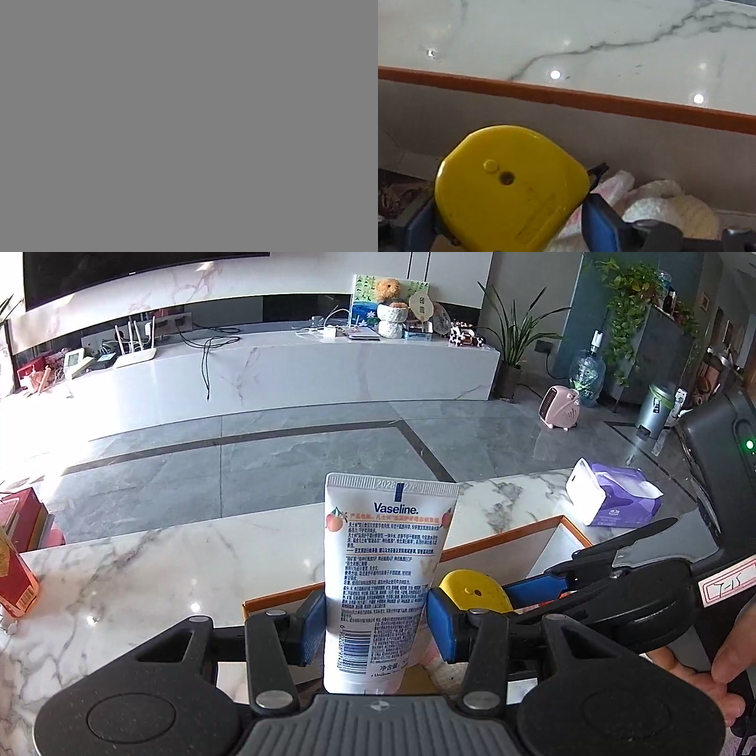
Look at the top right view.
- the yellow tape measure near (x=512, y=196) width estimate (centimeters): 4.3
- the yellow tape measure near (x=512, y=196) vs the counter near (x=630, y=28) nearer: yellow tape measure
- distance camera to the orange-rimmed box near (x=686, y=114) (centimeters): 17.1
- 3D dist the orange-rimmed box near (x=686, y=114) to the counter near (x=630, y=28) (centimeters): 19.6
